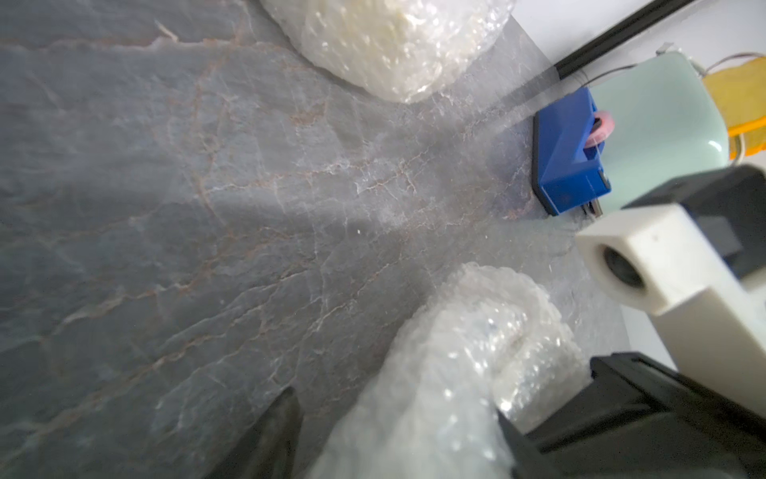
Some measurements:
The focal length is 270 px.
> With 3 inches more along my pointing direction, would I still be short of the bubble wrap at x=400, y=47?
no
> How should I move — left/right, up/down — so the gripper aims at the bubble wrap at x=400, y=47?
right by 0 inches, up by 4 inches
